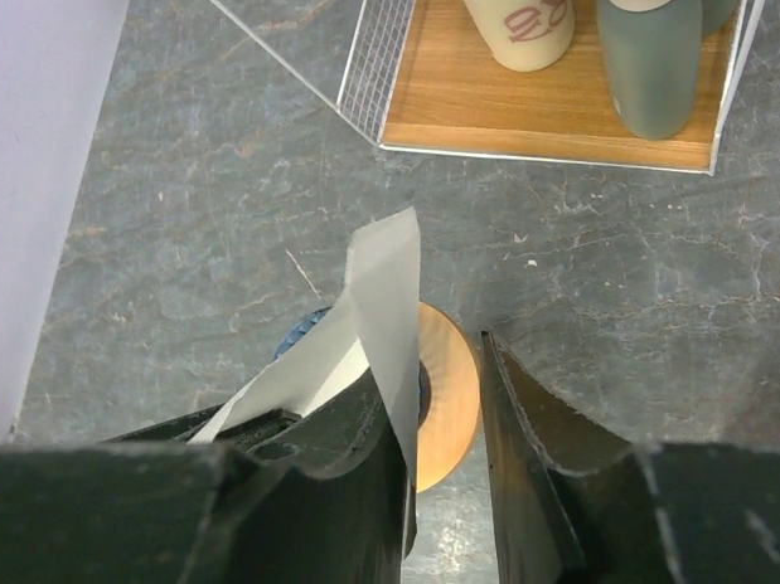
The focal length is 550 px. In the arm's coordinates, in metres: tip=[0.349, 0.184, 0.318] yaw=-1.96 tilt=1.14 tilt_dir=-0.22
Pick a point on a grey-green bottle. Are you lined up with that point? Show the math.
Grey-green bottle: at (647, 8)
Going straight down, the gripper lands at: (590, 385)
Offset right in the picture ≈ 0.066 m
Offset up in the picture ≈ 0.200 m
Picture right, in the arm's axes = (cos(yaw), sin(yaw)) = (cos(-1.96), sin(-1.96)) = (-0.379, -0.925)
Picture up, in the arm's axes = (-sin(yaw), cos(yaw)) = (0.925, -0.379)
Move = offset right × picture right + offset up × picture up = 0.066 × (-0.379, -0.925) + 0.200 × (0.925, -0.379) = (0.160, -0.137) m
Target = tip + move = (0.349, 0.184) + (0.160, -0.137) = (0.509, 0.047) m
Distance to move = √(0.160² + (-0.137)²) = 0.211 m
Lined up (within 0.02 m)? 0.211 ≥ 0.02, so no
